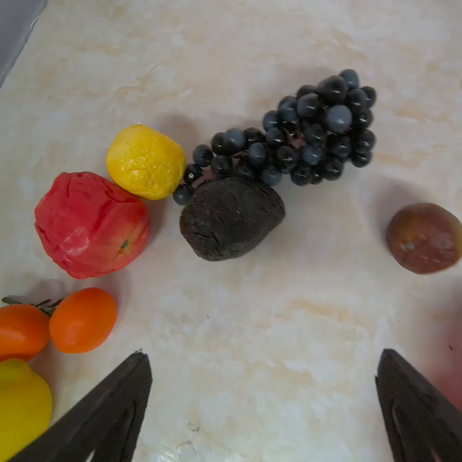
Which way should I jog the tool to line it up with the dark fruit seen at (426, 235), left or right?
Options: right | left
right
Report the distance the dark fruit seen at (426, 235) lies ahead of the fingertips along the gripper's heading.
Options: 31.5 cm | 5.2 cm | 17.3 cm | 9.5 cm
9.5 cm
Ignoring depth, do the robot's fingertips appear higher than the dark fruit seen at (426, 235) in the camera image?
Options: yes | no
no
